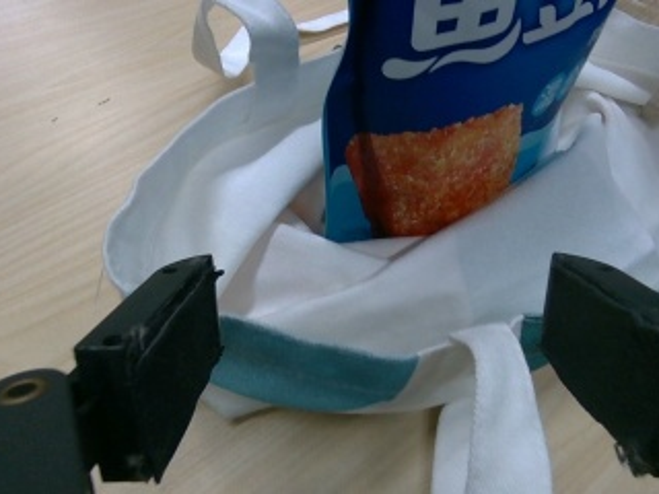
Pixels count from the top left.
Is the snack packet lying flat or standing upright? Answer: The snack packet is standing upright.
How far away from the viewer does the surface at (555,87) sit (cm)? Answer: 16.0
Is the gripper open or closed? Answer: Open
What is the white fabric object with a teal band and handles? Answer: A cloth tote bag
